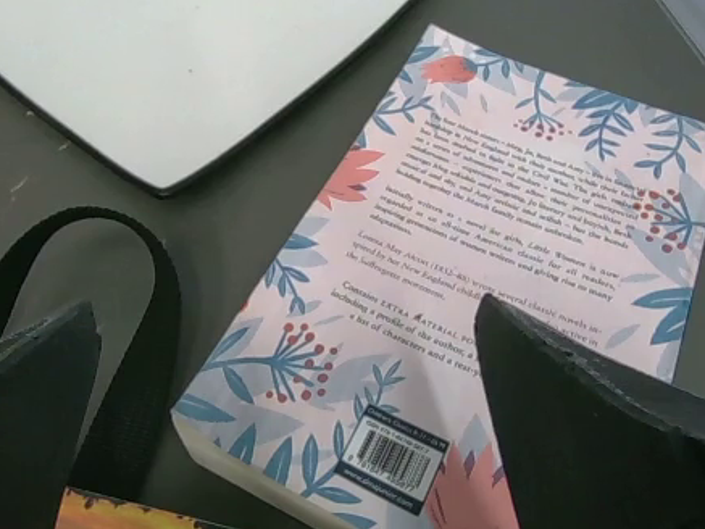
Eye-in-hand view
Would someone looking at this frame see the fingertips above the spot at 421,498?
Yes
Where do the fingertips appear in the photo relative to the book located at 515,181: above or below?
Below
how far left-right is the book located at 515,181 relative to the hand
Right by 82 millimetres
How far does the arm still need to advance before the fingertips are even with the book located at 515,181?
85 millimetres
